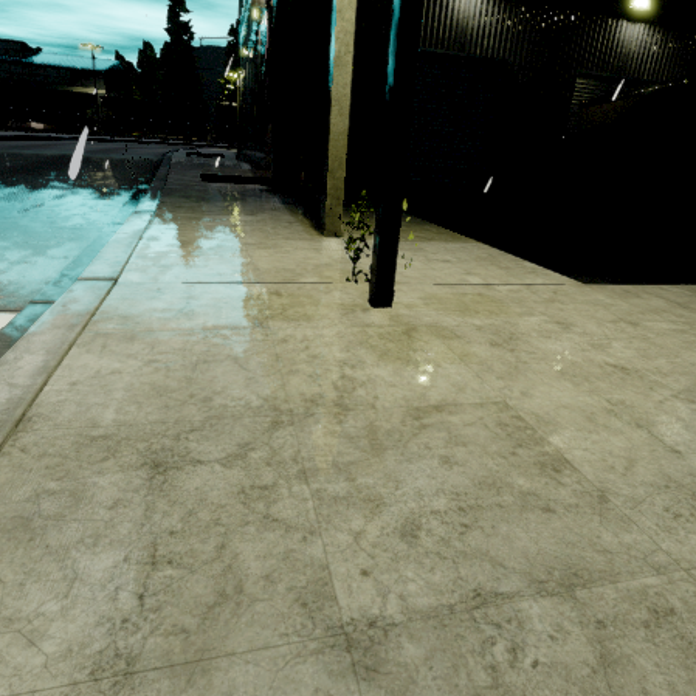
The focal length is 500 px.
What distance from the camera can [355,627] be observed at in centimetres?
151

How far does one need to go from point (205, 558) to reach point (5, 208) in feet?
32.6

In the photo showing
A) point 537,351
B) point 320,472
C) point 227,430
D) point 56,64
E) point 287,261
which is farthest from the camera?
point 56,64

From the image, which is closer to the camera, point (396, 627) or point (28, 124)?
point (396, 627)

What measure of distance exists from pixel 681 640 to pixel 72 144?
41192mm

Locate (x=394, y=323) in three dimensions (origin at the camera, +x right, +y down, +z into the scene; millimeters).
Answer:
(385, -212, 4020)

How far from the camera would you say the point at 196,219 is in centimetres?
794

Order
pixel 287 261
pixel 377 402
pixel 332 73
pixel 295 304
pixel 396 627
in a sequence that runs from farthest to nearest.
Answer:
pixel 332 73
pixel 287 261
pixel 295 304
pixel 377 402
pixel 396 627

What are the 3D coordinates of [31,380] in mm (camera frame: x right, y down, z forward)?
(-1681, 165, 2704)

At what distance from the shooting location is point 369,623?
152 cm

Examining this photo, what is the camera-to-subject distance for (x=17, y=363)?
2875 millimetres

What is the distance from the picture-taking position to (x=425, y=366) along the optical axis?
3.27m

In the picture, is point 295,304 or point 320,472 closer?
point 320,472

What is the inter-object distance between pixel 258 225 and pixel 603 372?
19.2ft

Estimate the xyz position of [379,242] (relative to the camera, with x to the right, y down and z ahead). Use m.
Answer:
(0.27, -0.89, 4.12)

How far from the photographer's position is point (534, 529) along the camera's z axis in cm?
193

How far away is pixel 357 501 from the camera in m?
2.02

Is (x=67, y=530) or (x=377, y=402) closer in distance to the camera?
(x=67, y=530)

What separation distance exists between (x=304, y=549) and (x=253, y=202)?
969 cm

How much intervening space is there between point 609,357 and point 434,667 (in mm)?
2937

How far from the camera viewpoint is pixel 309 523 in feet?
6.21

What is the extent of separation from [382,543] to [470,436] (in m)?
0.90

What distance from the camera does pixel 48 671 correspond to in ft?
4.42
